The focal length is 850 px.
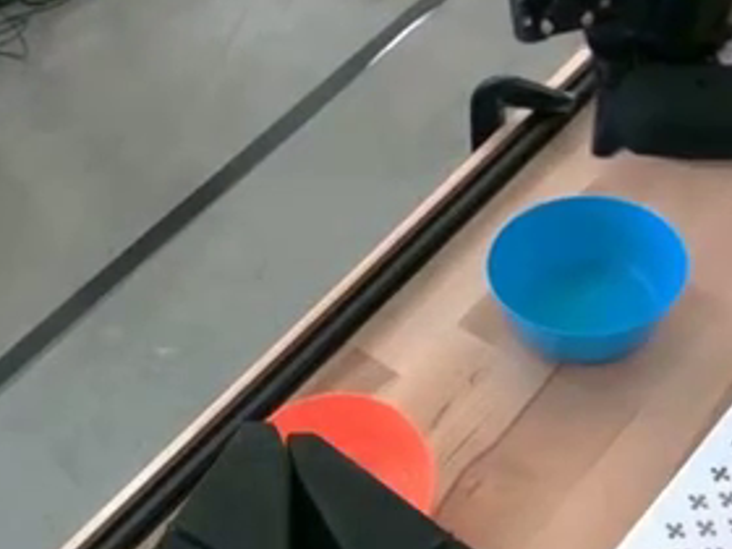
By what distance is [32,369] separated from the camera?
5.821 feet

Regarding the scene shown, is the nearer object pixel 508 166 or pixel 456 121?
pixel 508 166

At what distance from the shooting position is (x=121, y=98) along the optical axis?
95.60 inches

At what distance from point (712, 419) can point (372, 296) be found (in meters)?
0.228

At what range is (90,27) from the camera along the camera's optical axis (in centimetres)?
273.7

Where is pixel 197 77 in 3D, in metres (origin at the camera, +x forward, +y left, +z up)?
(2.433, 0.493, 0.571)

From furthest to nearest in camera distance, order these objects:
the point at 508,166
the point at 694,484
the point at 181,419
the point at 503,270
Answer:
1. the point at 181,419
2. the point at 508,166
3. the point at 503,270
4. the point at 694,484

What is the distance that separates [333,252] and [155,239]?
17.67 inches

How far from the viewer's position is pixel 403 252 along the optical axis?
64.6 centimetres

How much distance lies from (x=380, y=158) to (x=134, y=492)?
1599 mm

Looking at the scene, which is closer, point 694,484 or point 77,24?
point 694,484

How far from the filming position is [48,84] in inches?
100.49

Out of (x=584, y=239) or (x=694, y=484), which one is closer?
(x=694, y=484)

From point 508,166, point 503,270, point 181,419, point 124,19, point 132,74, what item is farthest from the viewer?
point 124,19

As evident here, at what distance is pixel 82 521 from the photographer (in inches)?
58.95

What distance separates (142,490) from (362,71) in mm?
1913

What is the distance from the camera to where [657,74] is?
0.437m

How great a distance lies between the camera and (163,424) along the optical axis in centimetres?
162.4

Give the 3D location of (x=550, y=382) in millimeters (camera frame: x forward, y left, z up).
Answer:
(564, -114, -70)

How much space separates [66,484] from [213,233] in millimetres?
694

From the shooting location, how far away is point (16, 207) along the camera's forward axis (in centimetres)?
216.9

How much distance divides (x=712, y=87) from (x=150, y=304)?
156.8 centimetres

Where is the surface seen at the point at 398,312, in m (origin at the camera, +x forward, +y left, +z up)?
(0.621, -0.021, -0.028)
